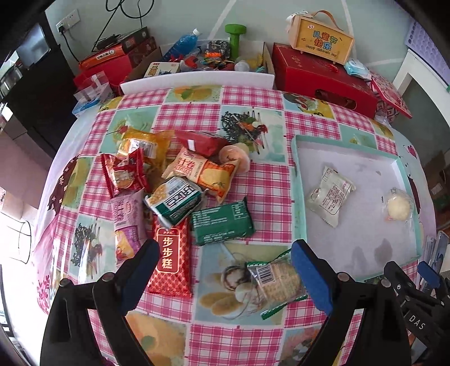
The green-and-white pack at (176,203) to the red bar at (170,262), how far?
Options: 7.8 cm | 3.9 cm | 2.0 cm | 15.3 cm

7.8 cm

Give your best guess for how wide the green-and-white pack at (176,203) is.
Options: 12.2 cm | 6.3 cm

6.3 cm

